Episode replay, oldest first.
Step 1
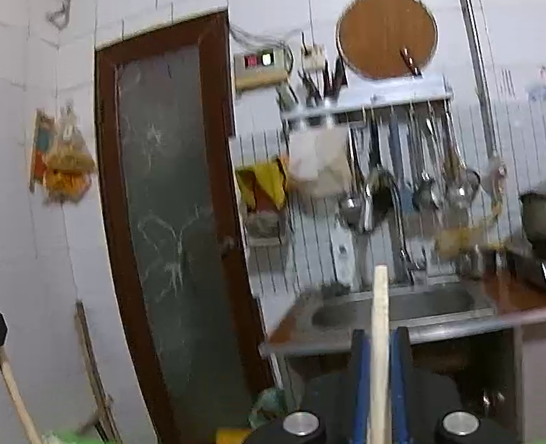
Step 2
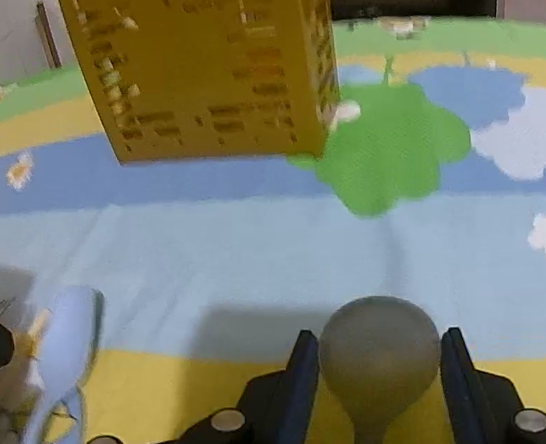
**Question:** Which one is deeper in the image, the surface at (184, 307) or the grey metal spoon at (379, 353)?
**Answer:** The surface at (184, 307).

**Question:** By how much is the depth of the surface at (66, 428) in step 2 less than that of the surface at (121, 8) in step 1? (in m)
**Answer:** 1.56 m.

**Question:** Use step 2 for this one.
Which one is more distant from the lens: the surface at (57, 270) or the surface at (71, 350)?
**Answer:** The surface at (57, 270).

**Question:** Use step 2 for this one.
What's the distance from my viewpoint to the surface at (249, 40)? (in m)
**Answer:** 0.21 m.

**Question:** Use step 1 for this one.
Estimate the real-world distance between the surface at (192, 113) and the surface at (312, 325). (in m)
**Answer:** 0.98 m.

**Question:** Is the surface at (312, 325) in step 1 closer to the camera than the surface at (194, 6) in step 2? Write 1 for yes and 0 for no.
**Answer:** 0

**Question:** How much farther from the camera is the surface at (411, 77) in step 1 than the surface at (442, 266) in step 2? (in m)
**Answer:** 1.25 m.

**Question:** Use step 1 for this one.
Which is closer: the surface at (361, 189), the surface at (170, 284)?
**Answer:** The surface at (361, 189).

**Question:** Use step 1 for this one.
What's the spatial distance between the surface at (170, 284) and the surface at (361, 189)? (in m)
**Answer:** 0.87 m.

